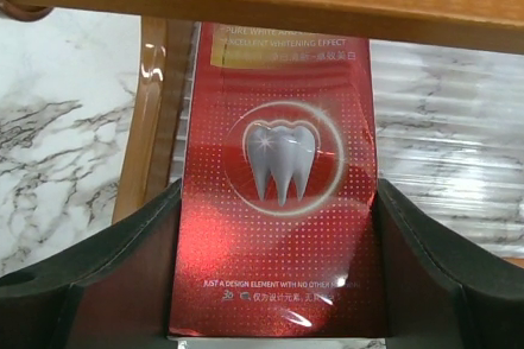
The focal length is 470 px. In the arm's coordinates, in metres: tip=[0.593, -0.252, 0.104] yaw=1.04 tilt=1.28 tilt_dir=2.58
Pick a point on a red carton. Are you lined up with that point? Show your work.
Red carton: at (277, 261)
Where the gripper would land if it went straight down: (288, 190)
Offset right in the image: about -0.004 m
Offset up in the image: about -0.025 m
Image right, in the arm's axes = (cos(yaw), sin(yaw)) = (cos(1.04), sin(1.04)) = (0.506, 0.862)
Image up, in the arm's axes = (-sin(yaw), cos(yaw)) = (-0.862, 0.506)
Move = offset right * image right + offset up * image up = -0.004 * (0.506, 0.862) + (-0.025) * (-0.862, 0.506) = (0.020, -0.016) m
New position = tip + move = (0.593, -0.252) + (0.020, -0.016) = (0.613, -0.268) m
Length of the move = sqrt(0.020^2 + (-0.016)^2) = 0.026 m
Lined up (within 0.02 m)? 0.026 >= 0.02, so no
